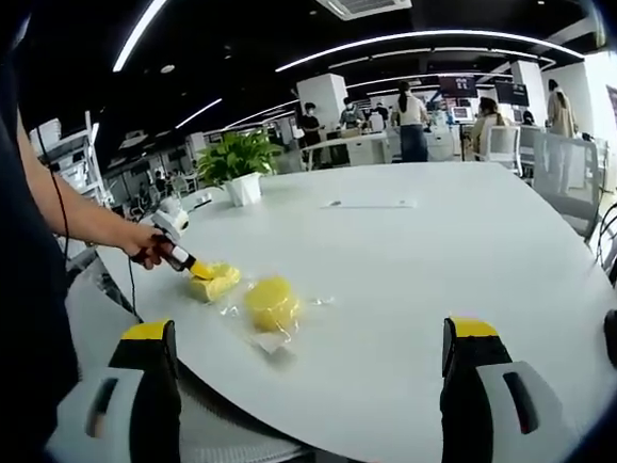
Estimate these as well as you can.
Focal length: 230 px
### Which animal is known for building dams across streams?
The beaver

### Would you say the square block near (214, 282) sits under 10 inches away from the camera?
Nope

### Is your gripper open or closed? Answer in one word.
Open

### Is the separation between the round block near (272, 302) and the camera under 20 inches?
Yep

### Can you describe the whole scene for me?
I'm looking across a large white table in a busy office with a dark ceiling and long strip lights. Someone on the left is reaching in with a handheld device towards one of two yellow objects, and a leafy plant in a white pot stands further back. People are standing and sitting in the background.

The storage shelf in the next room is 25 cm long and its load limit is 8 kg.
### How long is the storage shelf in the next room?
25 cm

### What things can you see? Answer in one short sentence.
I can see a white table, two yellow objects, clear plastic wrapping, a potted plant, chairs, and several people in an office.

